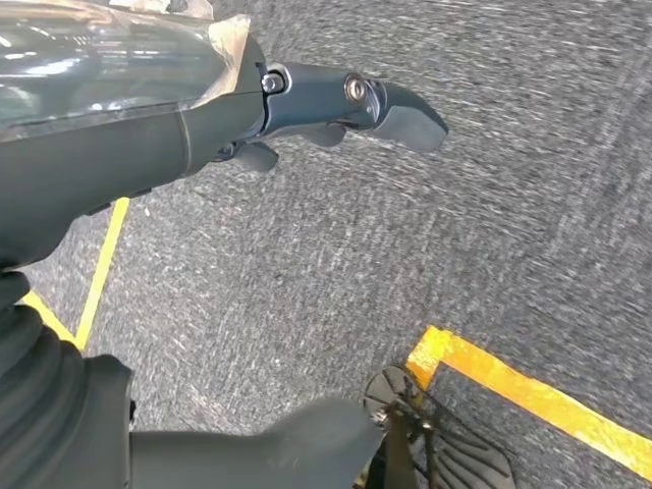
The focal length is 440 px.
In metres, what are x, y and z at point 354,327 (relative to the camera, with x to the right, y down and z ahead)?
(0.042, 0.125, 0.666)

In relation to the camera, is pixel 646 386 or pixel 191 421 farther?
pixel 191 421

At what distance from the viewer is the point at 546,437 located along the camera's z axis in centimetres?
54.2

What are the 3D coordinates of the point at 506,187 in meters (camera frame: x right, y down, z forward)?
(0.234, -0.073, 0.567)

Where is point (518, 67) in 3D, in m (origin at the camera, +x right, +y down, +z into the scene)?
(0.247, -0.228, 0.563)

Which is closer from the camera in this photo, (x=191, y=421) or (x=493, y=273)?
(x=493, y=273)

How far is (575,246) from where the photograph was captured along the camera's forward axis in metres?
0.530

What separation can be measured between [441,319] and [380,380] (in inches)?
4.99

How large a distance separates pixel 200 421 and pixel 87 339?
1.135 ft

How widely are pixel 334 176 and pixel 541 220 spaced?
30.0 cm

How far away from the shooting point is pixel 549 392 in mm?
541

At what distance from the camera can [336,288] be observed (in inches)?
26.79

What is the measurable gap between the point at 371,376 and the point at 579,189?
0.376 metres

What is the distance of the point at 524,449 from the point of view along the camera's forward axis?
55.4 centimetres

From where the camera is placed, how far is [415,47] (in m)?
0.626

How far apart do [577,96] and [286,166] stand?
0.422 m

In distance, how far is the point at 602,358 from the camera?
1.690ft

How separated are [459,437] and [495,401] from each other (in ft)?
0.232

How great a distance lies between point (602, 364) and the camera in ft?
1.690

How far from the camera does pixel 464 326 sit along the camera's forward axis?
591mm

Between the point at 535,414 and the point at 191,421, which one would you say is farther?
the point at 191,421
